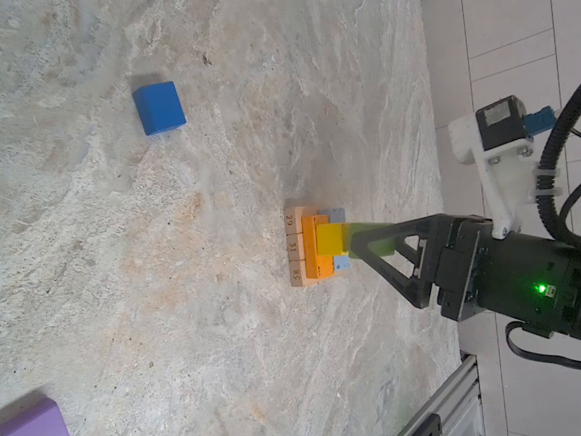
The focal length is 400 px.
Question: Roughly how far is the blue cube @ (157, 100) from the purple cube @ (36, 432) in the actual scene, in centimeters?
Answer: around 21.3 cm

Question: i wonder if the blue cube @ (157, 100) is wider than 7 cm
Reply YES or NO.
Answer: NO

Question: Quick one: depth of the purple cube @ (36, 432), in centimeters?
Answer: around 21.9 cm

